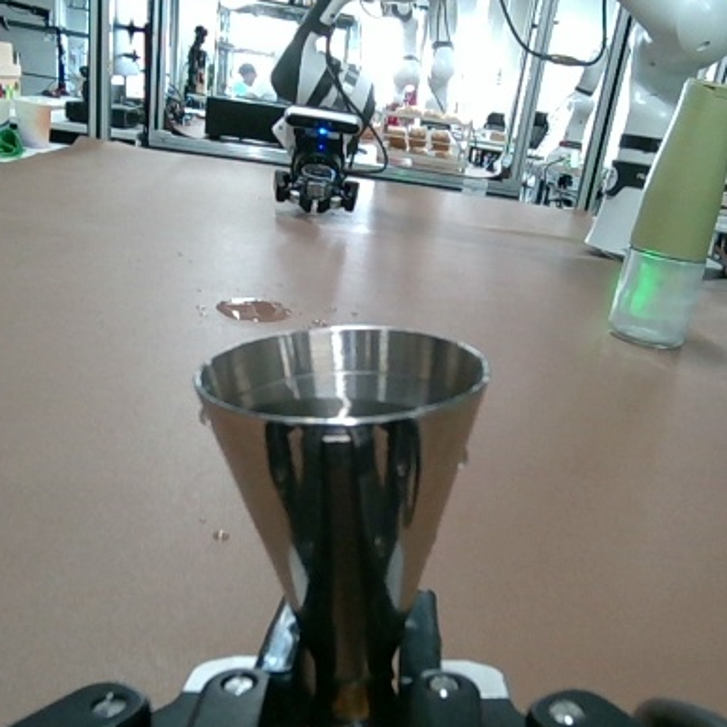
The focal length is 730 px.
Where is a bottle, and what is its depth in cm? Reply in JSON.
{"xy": [684, 189], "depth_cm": 63.5}
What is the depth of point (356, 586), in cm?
11.4
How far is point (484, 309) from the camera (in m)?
0.720
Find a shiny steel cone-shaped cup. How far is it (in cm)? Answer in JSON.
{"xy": [345, 420], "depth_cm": 10.1}
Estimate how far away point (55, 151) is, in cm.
138.7
